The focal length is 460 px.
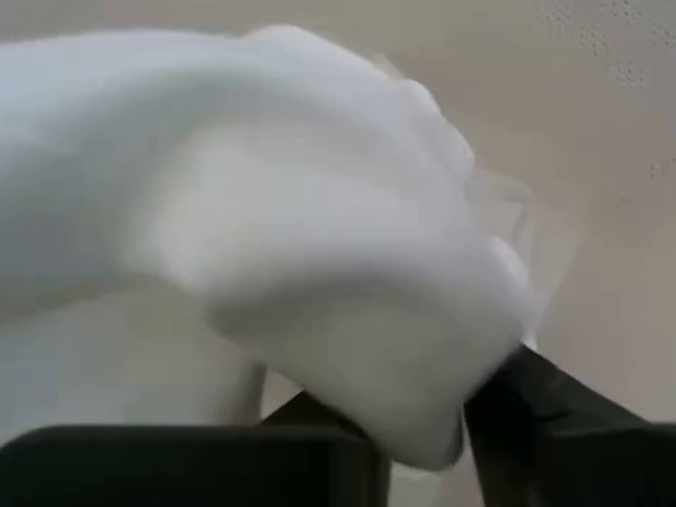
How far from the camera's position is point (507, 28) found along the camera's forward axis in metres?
0.239

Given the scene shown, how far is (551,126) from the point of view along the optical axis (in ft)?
0.890

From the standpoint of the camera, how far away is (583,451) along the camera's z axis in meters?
0.048

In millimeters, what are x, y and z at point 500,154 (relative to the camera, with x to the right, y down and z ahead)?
(112, -68, 304)

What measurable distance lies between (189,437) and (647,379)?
208 millimetres

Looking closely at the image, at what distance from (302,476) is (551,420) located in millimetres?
37

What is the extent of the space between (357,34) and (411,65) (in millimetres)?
42

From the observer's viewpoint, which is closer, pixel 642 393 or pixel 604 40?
pixel 642 393

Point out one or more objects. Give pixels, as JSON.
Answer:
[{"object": "white garment", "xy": [275, 224]}]

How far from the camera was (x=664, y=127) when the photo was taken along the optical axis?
0.736 ft

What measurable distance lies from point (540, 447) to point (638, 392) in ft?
0.533

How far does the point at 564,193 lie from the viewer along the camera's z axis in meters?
0.301

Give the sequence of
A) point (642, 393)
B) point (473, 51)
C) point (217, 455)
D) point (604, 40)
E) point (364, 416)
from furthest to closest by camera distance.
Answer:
point (473, 51)
point (604, 40)
point (642, 393)
point (364, 416)
point (217, 455)

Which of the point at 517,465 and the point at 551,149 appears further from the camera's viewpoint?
the point at 551,149

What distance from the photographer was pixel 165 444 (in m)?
0.037

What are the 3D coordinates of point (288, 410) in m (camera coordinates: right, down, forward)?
(-0.007, 0.022, 0.065)

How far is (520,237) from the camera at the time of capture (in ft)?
0.986

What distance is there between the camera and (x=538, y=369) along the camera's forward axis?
0.234ft
